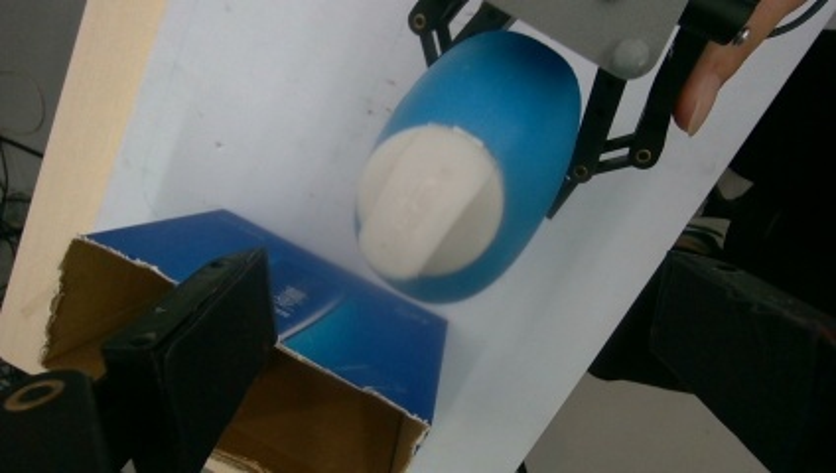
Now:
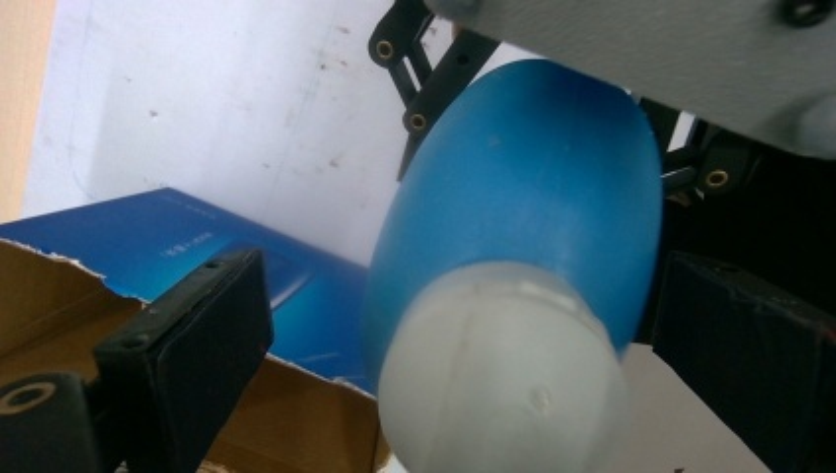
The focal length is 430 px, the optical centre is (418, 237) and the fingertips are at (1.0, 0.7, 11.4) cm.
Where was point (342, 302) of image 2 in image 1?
[370, 322]
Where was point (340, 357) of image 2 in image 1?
[368, 369]
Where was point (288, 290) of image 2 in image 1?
[325, 308]
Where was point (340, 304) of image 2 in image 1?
[368, 324]
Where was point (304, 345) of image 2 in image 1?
[338, 357]
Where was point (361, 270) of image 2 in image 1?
[389, 297]
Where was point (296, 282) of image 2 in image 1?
[332, 302]
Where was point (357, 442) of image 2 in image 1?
[377, 452]
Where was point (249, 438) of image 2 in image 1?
[281, 440]
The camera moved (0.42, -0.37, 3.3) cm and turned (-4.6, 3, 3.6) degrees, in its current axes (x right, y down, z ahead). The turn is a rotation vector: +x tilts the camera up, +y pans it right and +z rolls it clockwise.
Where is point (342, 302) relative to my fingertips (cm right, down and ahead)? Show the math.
Match in image 1: (370, 322)
Lens distortion: small
With the camera's turn undone = (370, 322) rotated by (4.6, -3, -3.6) degrees = (352, 291)
Disparity in y = 291 - 302 = -11 px
Pixels from centre = 291 - 237 = 54 px
Depth = (focal length * move down - pixels from centre * move ahead) / disparity = (430 * (-0.37) - 54 * 3.3) / (-11) = (-159.1 - 178.2) / (-11) = -337.3 / (-11) = 30.7 cm
Right of the camera = (x - centre x) * depth / focal length = (342 - 418) * 30.7 / 430 = -5.4 cm
Down from the camera = (y - centre y) * depth / focal length = (302 - 237) * 30.7 / 430 = 4.6 cm
From the fingertips = (right, down, depth) - fingertips = (-5.4, 4.6, 30.7) - (1.0, 0.7, 11.4) = (-6.4, 3.9, 19.3) cm
Between the fingers? no
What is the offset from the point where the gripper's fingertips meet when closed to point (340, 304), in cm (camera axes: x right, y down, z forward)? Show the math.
Match in image 1: (368, 324)
Lens distortion: small, but there's too little parallax to triangulate reliably
Depth: about 30.4 cm
Right of the camera = (x - centre x) * depth / focal length = (340 - 418) * 30.4 / 430 = -5.5 cm
Down from the camera = (y - centre y) * depth / focal length = (304 - 237) * 30.4 / 430 = 4.7 cm
From the fingertips = (right, down, depth) - fingertips = (-5.5, 4.7, 30.4) - (1.0, 0.7, 11.4) = (-6.5, 4.0, 19.0) cm
Between the fingers? no
